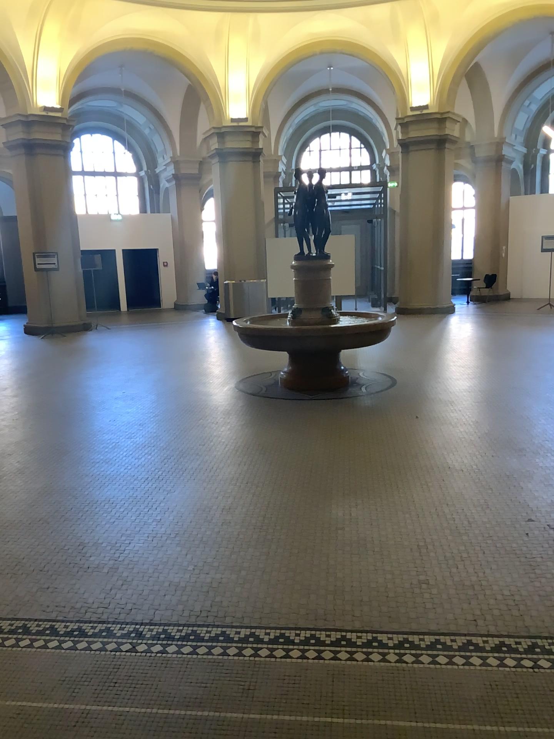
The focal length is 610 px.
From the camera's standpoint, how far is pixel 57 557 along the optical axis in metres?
3.24

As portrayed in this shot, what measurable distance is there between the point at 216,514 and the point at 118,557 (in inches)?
27.5

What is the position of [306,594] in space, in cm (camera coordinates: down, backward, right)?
(106, -279, 14)

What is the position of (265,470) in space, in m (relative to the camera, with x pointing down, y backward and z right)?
(0.79, -4.43, -0.07)

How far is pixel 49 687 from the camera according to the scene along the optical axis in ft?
7.32

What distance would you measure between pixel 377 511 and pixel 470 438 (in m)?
1.59

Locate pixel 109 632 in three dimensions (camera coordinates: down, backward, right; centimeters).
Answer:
(113, -256, -69)

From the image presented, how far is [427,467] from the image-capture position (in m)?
4.36

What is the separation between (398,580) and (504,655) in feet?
2.10

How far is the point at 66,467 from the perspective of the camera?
459 cm

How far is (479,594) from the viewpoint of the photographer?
273 cm

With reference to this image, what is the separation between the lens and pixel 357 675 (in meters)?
2.25

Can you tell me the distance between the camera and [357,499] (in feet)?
12.7

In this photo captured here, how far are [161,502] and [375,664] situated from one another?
6.45 ft

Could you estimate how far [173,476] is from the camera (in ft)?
14.3

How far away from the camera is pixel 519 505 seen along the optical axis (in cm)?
366

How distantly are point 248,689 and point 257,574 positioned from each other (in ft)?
2.65
